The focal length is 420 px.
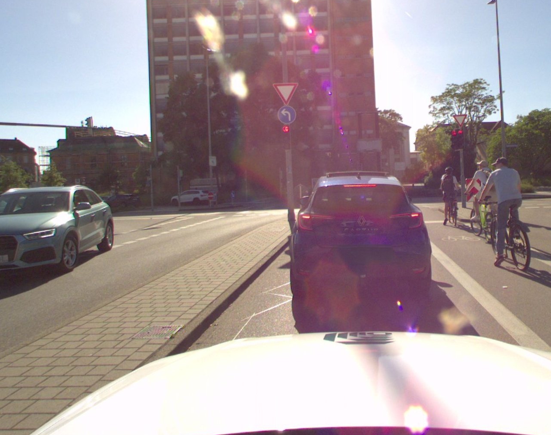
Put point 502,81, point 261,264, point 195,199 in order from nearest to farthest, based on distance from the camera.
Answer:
1. point 261,264
2. point 502,81
3. point 195,199

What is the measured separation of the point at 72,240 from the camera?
856 cm

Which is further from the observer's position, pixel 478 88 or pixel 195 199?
pixel 478 88

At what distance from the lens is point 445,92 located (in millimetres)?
61280

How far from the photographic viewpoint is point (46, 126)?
2644 centimetres

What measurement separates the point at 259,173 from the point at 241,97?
932cm

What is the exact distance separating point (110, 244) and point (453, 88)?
203 ft

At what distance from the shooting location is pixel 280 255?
8.29 m

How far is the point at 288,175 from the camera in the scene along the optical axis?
5369 cm

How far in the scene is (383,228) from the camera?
4902 millimetres

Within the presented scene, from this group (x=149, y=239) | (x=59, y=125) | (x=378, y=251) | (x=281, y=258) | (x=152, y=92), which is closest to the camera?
(x=378, y=251)

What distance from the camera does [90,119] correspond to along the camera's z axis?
29.3 m

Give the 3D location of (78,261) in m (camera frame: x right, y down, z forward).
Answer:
(-3.60, 0.77, 8.86)

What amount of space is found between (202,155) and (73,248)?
153 feet

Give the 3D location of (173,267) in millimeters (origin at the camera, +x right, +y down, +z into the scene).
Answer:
(-1694, 835, 7935)

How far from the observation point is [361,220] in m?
4.82

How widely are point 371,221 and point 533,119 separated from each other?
1765 inches

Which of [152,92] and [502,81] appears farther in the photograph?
[152,92]

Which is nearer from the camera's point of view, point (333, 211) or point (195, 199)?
point (333, 211)

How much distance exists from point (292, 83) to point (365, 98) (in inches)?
2633

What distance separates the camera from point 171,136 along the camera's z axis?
190 feet

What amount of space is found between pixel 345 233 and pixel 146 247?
723 centimetres

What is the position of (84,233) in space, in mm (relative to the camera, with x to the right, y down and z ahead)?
(-3716, 266, 9337)
